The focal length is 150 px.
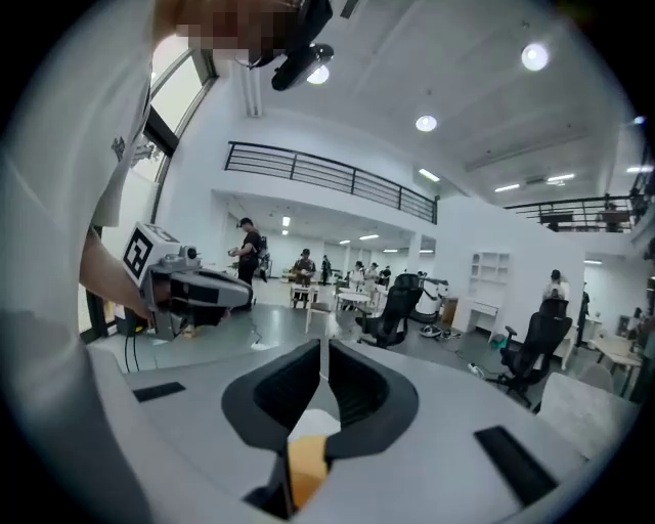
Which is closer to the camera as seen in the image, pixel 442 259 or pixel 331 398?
pixel 331 398

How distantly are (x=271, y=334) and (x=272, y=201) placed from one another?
2967mm

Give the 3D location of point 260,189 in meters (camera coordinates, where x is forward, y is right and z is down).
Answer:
(2.971, -1.333, -1.592)

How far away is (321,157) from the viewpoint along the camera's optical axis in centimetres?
332.3

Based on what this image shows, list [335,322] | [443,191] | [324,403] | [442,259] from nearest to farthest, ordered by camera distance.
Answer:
[324,403], [335,322], [442,259], [443,191]

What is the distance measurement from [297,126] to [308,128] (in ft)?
0.988

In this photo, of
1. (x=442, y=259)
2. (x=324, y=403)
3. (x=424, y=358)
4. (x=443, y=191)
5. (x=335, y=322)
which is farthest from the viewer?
(x=443, y=191)

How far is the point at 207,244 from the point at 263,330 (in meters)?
2.351

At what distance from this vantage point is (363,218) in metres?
3.700

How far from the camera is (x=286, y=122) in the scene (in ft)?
10.212

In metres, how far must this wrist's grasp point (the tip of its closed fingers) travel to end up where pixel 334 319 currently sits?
3.027

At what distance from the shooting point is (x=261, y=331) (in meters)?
2.054

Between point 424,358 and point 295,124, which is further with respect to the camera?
point 295,124

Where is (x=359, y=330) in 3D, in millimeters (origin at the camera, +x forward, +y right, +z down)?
(2601, 653, 1172)

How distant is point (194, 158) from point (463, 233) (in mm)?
6049

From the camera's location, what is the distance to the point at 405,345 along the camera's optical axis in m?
2.123

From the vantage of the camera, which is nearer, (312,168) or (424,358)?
(424,358)

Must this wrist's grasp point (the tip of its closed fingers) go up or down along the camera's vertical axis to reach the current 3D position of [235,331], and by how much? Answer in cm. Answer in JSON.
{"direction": "down", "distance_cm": 87.3}

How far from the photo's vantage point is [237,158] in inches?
112.32

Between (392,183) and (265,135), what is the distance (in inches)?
140.21

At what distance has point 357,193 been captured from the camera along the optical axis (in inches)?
146.34

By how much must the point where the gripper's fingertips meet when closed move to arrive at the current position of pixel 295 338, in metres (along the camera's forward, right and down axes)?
(1.931, -0.385, 0.985)

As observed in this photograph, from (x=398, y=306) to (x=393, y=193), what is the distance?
371.1 cm

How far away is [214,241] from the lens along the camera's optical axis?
3.277 m

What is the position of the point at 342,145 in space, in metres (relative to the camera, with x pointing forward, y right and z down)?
(3.564, 0.518, -3.215)

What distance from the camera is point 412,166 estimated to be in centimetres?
422.4

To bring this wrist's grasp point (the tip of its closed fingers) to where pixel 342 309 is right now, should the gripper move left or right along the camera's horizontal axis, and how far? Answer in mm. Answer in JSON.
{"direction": "right", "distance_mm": 477}
